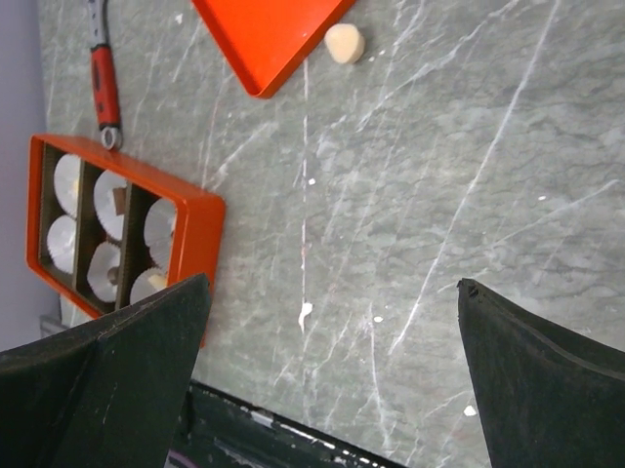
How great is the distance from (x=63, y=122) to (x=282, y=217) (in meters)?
0.439

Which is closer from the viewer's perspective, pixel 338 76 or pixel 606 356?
pixel 606 356

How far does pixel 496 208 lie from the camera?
310mm

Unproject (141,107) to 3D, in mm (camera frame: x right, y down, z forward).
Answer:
(-214, -159, 548)

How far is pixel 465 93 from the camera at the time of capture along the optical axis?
313 mm

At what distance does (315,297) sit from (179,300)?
30.0 centimetres

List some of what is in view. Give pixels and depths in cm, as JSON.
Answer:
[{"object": "table", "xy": [333, 283], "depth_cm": 40.5}]

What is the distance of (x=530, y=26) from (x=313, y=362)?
13.67 inches

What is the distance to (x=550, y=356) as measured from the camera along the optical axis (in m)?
0.077

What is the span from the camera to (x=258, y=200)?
0.450m

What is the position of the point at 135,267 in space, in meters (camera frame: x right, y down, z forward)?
(-0.215, 0.041, 0.535)

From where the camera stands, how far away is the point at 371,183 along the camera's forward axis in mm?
370

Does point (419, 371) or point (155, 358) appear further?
point (419, 371)

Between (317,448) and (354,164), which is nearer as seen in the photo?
(354,164)

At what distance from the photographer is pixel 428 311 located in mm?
352

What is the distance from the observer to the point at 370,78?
35.9cm

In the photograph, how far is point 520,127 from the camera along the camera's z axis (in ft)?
0.961

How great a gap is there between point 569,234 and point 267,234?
28.1cm
